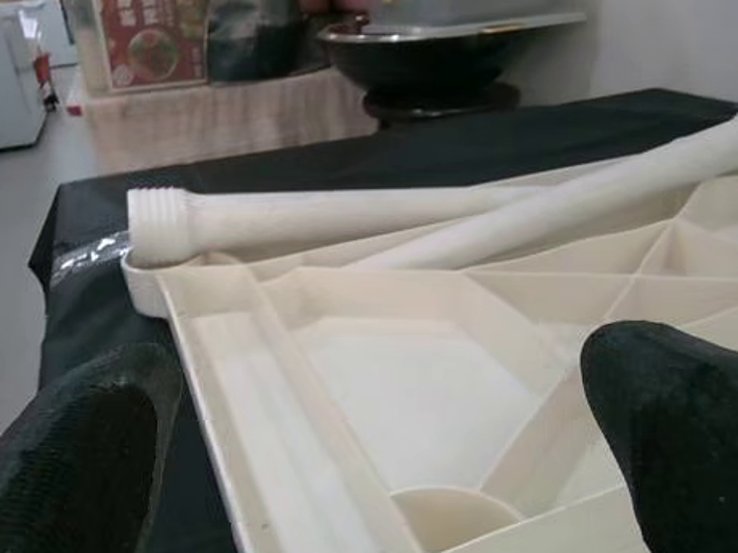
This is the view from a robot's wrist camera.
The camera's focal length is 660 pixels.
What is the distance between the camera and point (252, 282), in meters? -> 0.389 meters
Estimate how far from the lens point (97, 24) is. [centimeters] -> 110.7 centimeters
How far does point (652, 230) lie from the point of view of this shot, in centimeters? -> 43.5 centimeters
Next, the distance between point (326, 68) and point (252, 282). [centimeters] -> 95.1 centimeters
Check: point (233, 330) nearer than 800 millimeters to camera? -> yes
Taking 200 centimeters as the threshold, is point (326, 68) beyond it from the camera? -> no
